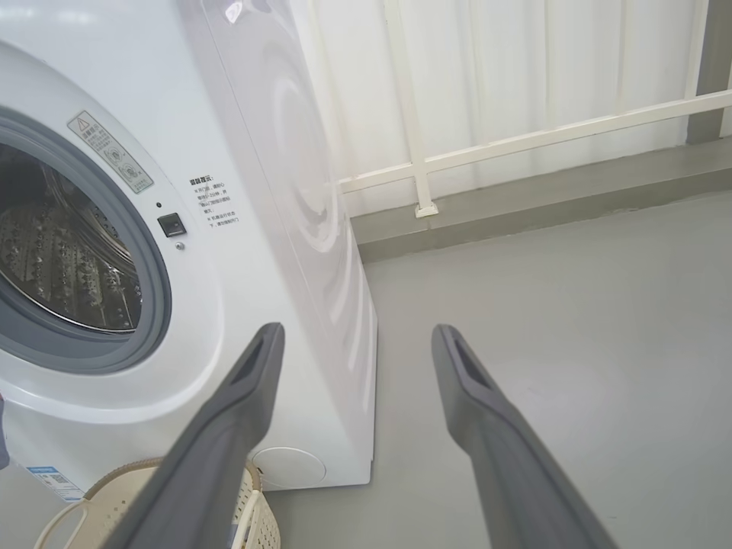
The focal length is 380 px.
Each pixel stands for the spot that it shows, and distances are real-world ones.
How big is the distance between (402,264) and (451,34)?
664 mm

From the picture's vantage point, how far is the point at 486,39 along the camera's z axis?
1108 millimetres

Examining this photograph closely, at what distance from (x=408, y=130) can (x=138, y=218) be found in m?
0.991

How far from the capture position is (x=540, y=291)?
35.57 inches

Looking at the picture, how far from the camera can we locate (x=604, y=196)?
1112 mm

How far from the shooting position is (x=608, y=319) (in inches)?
30.26

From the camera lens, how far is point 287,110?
49.2 centimetres

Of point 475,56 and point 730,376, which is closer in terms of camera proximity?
point 730,376

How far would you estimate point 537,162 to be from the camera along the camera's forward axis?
4.413ft

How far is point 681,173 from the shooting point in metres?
1.089

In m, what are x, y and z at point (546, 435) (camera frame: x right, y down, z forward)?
(0.284, 0.254, 0.583)

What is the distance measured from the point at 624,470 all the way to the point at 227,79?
67.5 cm

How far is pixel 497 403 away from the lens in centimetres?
7.9

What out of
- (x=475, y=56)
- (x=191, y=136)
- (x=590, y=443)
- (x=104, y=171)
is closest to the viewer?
(x=191, y=136)

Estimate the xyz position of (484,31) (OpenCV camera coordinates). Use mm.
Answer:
(328, -678, 1100)

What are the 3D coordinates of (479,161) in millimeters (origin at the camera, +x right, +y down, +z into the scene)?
(392, -396, 1366)

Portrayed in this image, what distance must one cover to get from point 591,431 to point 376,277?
72.0 centimetres

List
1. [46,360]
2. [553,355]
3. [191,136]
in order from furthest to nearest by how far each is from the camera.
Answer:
[553,355] > [46,360] > [191,136]

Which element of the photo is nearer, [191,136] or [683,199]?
[191,136]

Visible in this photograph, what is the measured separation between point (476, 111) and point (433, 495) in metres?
1.089

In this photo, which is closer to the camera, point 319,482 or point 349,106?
point 319,482

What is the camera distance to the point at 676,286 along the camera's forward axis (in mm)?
800

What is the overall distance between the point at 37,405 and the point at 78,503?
156 millimetres
